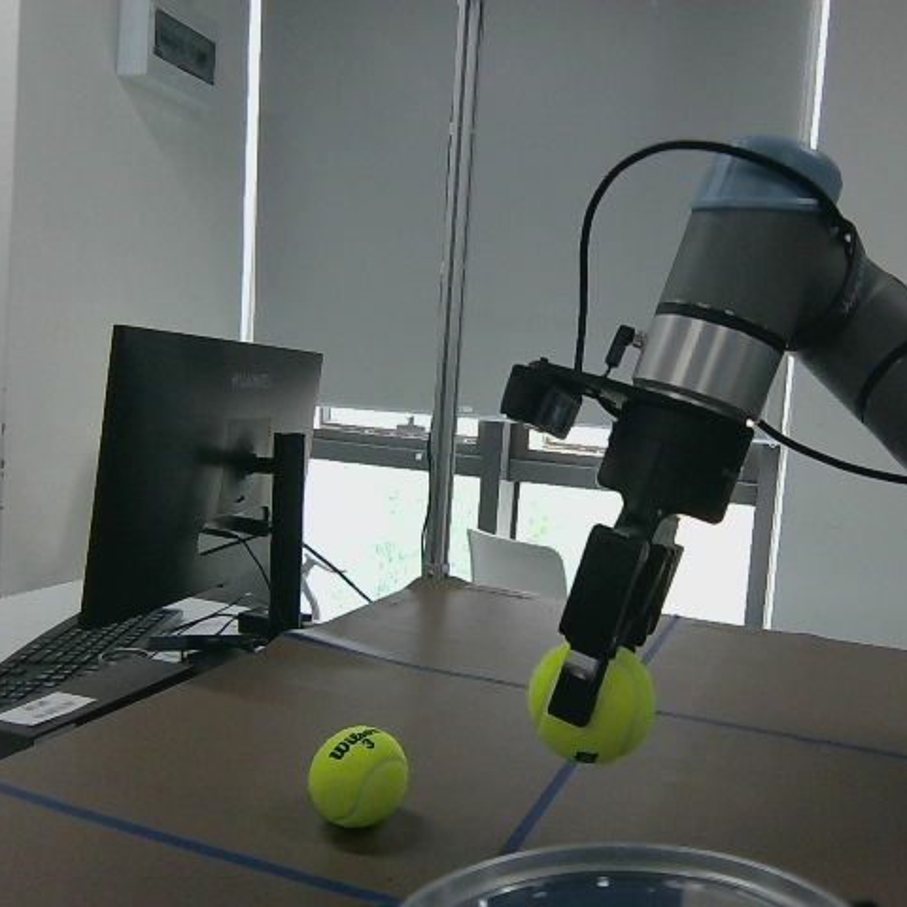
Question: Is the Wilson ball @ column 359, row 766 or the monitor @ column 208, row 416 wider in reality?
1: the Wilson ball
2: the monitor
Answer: 2

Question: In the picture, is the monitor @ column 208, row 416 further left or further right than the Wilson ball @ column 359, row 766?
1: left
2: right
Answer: 1

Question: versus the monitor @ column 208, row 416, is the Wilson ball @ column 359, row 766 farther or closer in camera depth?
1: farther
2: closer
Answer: 2

